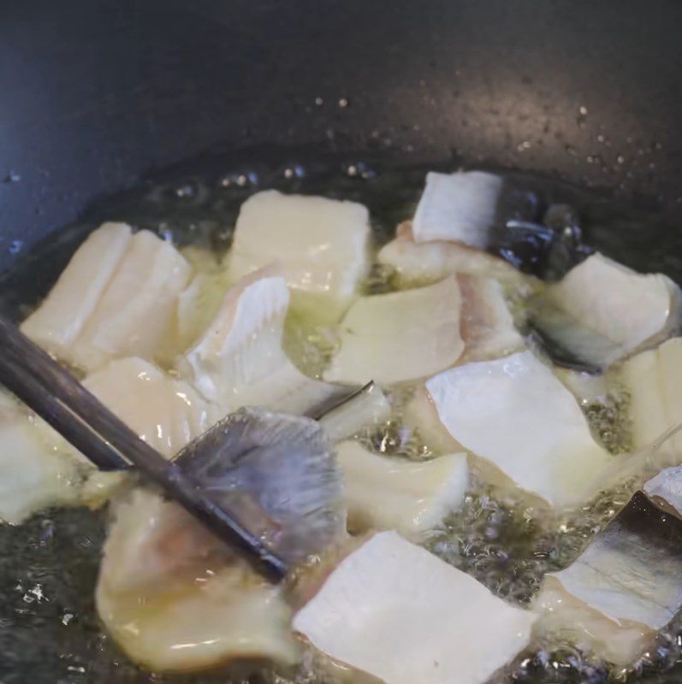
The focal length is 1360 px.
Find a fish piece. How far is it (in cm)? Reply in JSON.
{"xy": [185, 594], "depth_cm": 33.8}
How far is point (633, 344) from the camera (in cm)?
39.8
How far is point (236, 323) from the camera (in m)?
0.381
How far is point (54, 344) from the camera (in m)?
0.392
